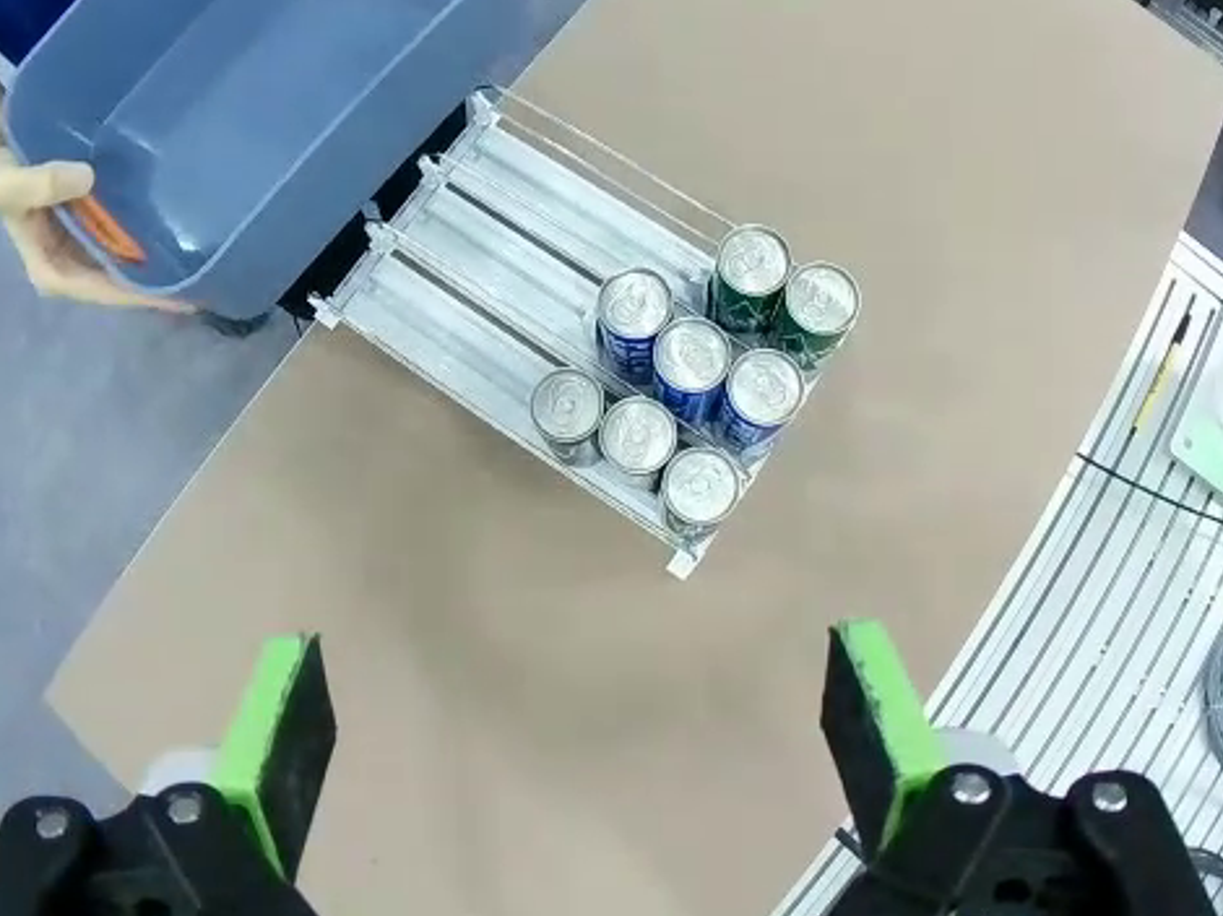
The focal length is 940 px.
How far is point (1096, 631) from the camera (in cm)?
79.2
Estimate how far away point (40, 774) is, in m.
1.51
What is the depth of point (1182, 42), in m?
0.81
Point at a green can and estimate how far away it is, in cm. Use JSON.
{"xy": [820, 295], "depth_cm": 61.5}
